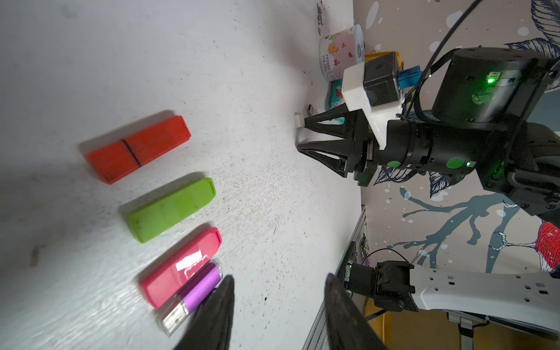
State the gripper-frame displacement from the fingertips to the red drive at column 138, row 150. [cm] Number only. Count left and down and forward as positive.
(+7.9, -4.8, +4.1)

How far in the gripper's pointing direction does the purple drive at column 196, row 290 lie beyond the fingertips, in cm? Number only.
2.9

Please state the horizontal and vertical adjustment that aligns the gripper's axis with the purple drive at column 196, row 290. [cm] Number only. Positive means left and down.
(+6.0, +5.0)

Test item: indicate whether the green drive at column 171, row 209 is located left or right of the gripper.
left

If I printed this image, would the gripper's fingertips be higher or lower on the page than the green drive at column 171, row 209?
Lower.

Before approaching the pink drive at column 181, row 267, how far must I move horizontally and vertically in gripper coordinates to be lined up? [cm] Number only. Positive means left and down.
(+6.6, +2.6)

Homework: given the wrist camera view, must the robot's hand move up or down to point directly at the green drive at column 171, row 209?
up

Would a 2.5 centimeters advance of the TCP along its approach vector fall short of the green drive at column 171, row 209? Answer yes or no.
Yes.

